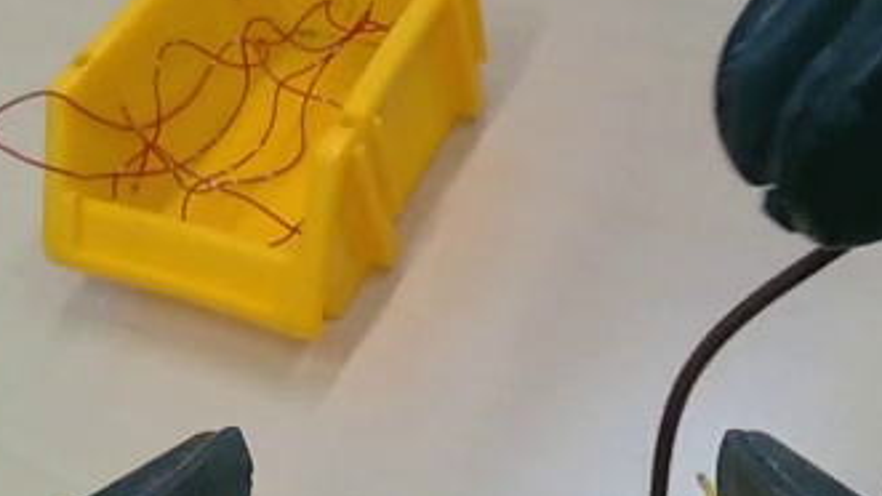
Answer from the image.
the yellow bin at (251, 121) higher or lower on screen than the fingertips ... higher
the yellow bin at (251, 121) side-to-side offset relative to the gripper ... 11.4cm to the left
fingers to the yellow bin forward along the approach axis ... 28.6cm
